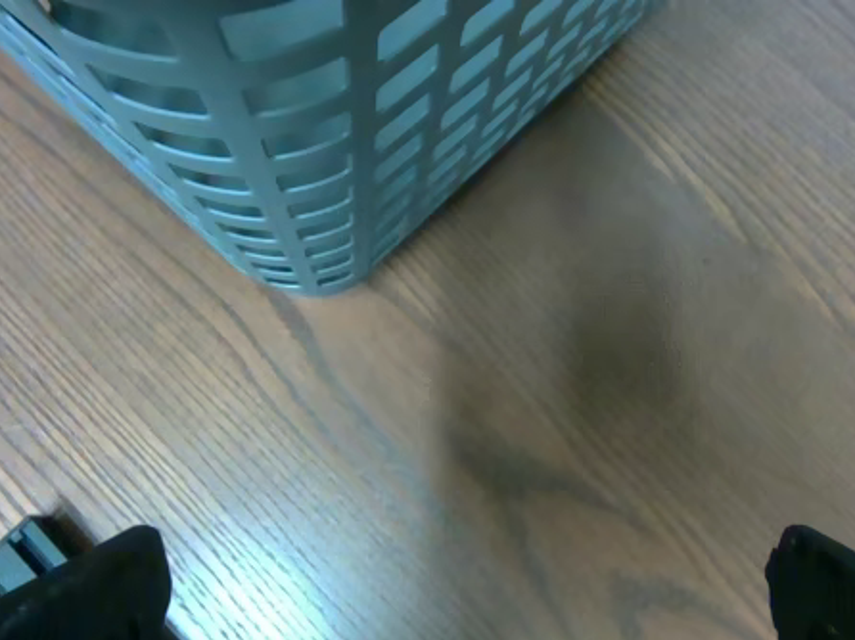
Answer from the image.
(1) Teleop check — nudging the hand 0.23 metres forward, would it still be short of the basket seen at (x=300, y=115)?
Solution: No
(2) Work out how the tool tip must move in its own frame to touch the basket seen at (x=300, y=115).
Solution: Left: 0.041 metres, up: 0.055 metres, forward: 0.096 metres
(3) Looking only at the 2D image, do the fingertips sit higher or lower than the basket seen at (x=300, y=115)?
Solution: Lower
